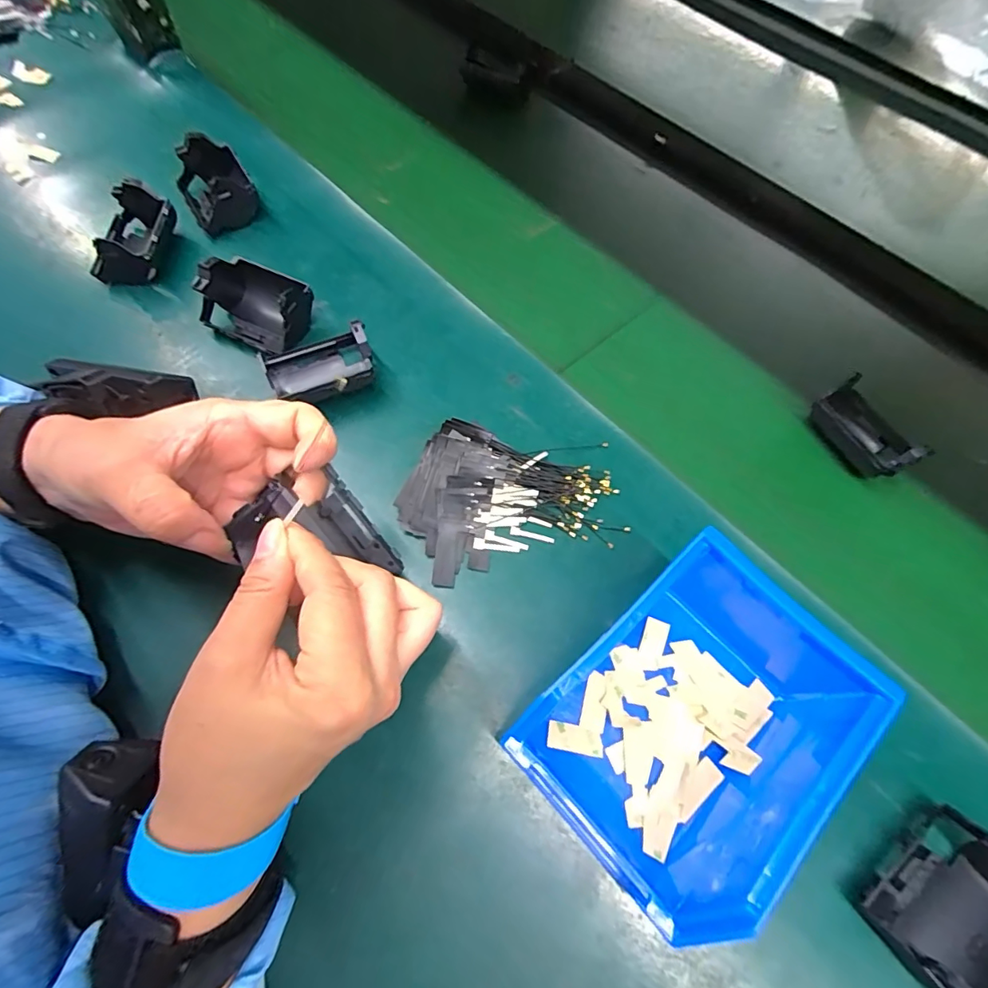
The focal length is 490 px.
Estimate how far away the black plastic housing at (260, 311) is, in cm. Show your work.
Endpoints: (193, 282), (309, 328)
Physical size ≈ 9.0 cm
Size in pixels = sqrt((309 - 193)^2 + (328 - 282)^2) = 125 px
Depth = focal length * physical size / size in pixels = 490 * 9.0 / 125 = 35.3 cm
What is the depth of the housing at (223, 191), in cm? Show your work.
Endpoints: (187, 133), (242, 229)
Physical size ≈ 9.1 cm
Size in pixels = sqrt((242 - 187)^2 + (229 - 133)^2) = 111 px
Depth = focal length * physical size / size in pixels = 490 * 9.1 / 111 = 40.2 cm
